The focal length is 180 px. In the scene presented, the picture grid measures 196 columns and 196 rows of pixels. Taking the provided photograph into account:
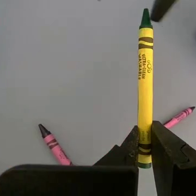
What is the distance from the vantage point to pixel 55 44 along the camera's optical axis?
20.8 cm

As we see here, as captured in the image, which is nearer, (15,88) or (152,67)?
(152,67)

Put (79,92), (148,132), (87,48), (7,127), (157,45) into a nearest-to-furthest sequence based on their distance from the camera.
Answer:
(148,132), (7,127), (79,92), (87,48), (157,45)

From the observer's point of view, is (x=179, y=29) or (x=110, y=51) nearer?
(x=110, y=51)

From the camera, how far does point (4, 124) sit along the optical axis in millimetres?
167

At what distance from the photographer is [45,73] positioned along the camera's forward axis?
19.3cm

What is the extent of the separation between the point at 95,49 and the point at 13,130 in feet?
0.411

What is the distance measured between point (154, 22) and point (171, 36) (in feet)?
0.113

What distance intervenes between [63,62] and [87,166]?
178 millimetres

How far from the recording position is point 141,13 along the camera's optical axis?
0.863 feet

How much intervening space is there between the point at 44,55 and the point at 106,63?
0.070 meters

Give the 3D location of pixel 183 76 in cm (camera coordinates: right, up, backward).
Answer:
(12.3, 3.1, -24.1)

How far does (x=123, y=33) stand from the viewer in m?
0.239

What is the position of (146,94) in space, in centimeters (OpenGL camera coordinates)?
(2.8, 0.2, -9.8)

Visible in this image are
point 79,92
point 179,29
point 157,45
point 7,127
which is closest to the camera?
point 7,127

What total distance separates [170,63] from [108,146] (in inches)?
5.88

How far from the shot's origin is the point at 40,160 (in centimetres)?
16.4

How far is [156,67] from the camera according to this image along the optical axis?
9.22 inches

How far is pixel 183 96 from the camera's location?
0.229 m

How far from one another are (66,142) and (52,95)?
0.050 metres

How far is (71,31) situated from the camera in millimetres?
219

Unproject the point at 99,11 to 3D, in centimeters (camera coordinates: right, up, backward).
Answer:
(0.3, 11.7, -24.1)

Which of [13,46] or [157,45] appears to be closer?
[13,46]
